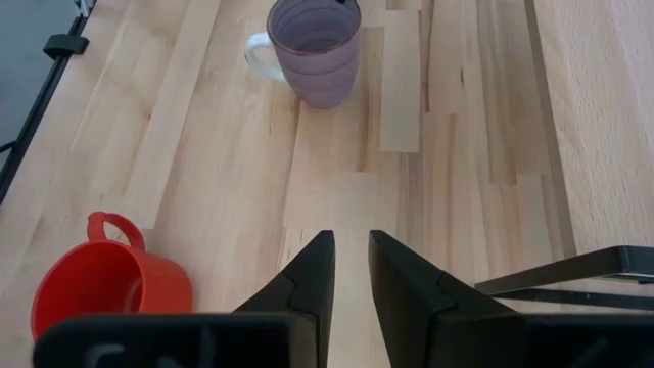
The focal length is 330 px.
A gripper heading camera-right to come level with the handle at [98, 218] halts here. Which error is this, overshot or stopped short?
Overshot.

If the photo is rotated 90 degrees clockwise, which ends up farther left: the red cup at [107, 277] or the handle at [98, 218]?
The red cup.

